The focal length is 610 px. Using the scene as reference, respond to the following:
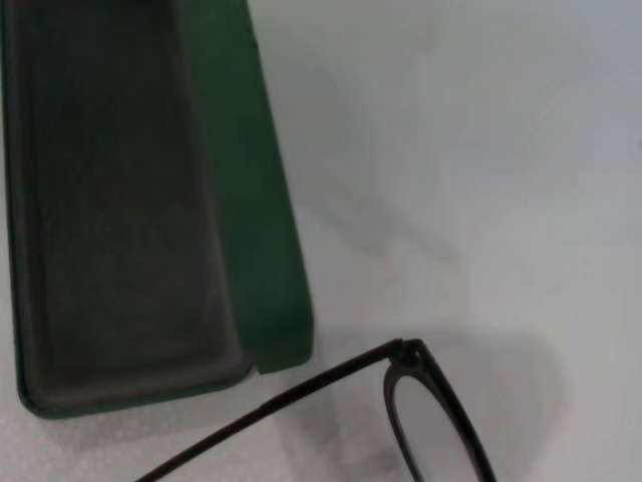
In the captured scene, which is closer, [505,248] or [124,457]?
[124,457]

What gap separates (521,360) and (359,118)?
0.119 metres

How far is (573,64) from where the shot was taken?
31.2cm

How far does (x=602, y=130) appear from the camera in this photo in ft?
0.986

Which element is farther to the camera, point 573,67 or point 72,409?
point 573,67

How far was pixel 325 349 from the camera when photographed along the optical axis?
0.220m

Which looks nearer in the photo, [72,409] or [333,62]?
[72,409]

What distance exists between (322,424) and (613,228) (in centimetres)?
16.5

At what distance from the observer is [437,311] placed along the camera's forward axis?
0.788 ft

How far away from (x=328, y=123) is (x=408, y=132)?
37mm

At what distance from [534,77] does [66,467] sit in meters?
0.260

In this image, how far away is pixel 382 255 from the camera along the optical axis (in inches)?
9.48

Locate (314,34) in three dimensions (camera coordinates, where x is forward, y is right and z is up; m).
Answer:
(0.269, -0.006, 0.092)

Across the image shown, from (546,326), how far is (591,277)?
1.39 inches

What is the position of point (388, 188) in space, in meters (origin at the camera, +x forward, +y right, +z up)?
(0.252, 0.025, 0.023)

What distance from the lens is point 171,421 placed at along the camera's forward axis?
0.197 metres

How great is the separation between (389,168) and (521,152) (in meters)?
0.068

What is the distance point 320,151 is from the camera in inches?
9.77

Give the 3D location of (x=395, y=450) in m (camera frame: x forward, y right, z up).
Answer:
(0.218, 0.024, -0.074)

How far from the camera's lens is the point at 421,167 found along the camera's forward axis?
26.1 cm

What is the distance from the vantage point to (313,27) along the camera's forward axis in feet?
0.887
